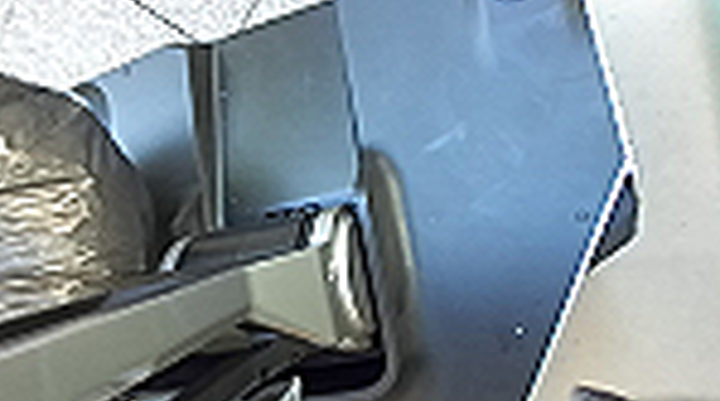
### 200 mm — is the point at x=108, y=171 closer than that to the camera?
no

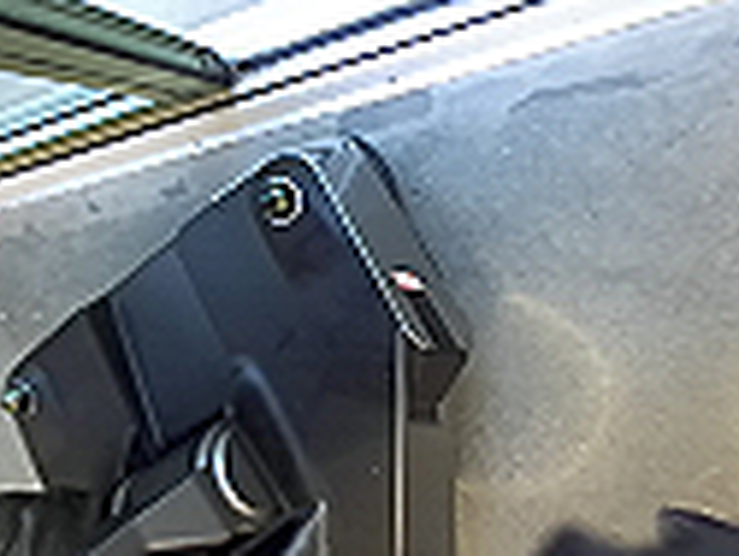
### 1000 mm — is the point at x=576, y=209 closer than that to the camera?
yes

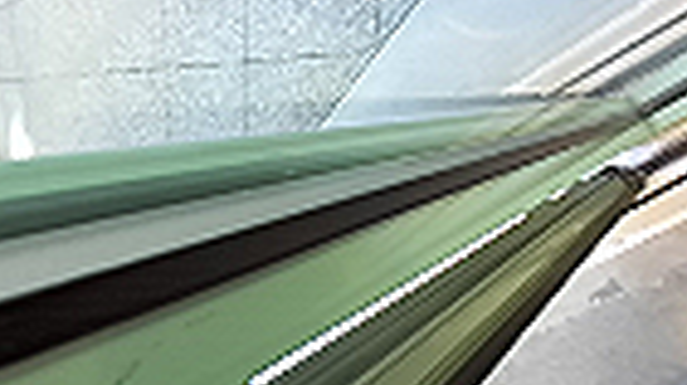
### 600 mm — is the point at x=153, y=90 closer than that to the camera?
no

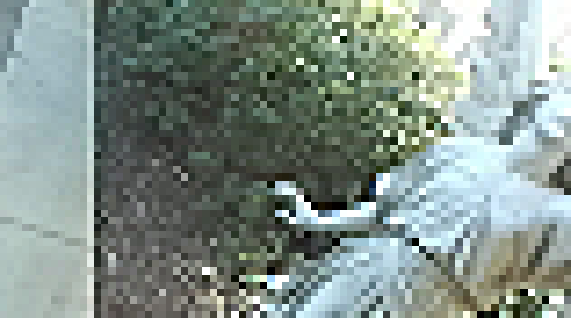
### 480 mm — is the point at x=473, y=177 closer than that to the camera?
no

